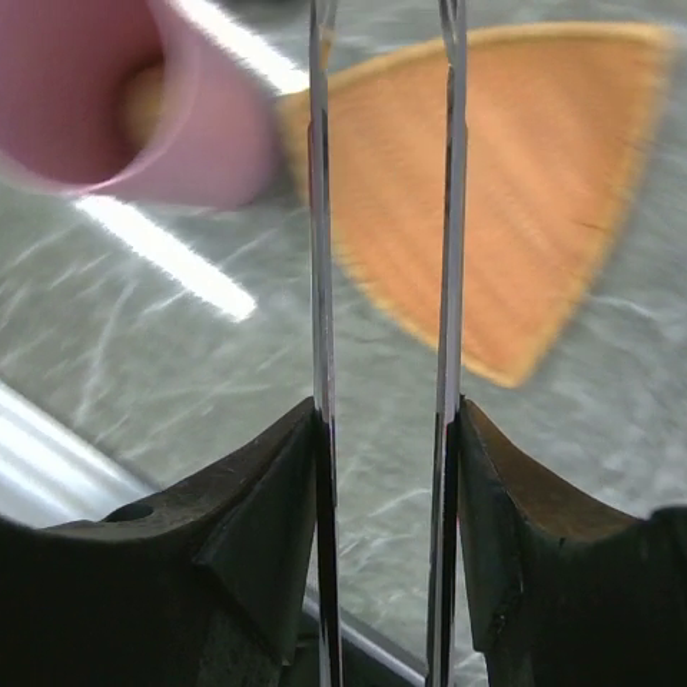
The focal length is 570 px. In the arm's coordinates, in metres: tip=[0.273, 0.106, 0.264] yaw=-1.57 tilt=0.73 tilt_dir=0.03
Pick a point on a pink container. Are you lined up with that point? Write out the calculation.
Pink container: at (42, 67)
Going straight down, the gripper lands at: (413, 316)
Gap right in the picture ≈ -0.187 m
Gap up in the picture ≈ 0.137 m
Picture right, in the arm's axes = (cos(yaw), sin(yaw)) = (cos(-1.57), sin(-1.57)) = (0.001, -1.000)
Picture up, in the arm's axes = (-sin(yaw), cos(yaw)) = (1.000, 0.001)
Move = gap right * picture right + gap up * picture up = -0.187 * (0.001, -1.000) + 0.137 * (1.000, 0.001) = (0.137, 0.187) m
Goal = tip + move = (0.273, 0.106) + (0.137, 0.187) = (0.410, 0.293) m
Length of the move = sqrt(0.137^2 + 0.187^2) = 0.232 m
Lined up (within 0.02 m)? 0.232 >= 0.02, so no
